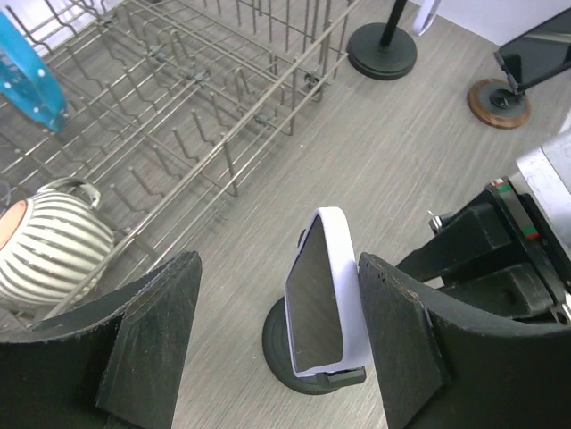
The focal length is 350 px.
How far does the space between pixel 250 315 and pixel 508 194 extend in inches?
11.67

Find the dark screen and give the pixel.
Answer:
(314, 305)

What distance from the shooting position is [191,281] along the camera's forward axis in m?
0.132

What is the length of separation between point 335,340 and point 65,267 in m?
0.245

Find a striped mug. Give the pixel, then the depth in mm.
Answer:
(49, 246), 279 mm

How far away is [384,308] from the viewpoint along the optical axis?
11.1 centimetres

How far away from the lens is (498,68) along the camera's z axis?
564 millimetres

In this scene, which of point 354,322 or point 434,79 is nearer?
point 354,322

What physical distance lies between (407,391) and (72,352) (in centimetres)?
7.9

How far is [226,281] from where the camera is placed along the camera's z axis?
0.409 m

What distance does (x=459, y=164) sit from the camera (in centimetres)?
48.8

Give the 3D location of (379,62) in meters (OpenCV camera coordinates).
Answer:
(0.143, -0.237, 0.535)

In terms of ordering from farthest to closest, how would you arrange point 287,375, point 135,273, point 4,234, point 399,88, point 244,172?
point 399,88, point 244,172, point 135,273, point 287,375, point 4,234

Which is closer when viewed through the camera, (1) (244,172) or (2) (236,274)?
(2) (236,274)

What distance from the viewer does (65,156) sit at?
0.451 meters

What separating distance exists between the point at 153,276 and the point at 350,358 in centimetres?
8.7

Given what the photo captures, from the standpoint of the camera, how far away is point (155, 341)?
9.5 centimetres

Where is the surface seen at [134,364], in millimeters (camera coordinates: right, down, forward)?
(-36, 35, 81)

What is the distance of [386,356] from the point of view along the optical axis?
110 mm
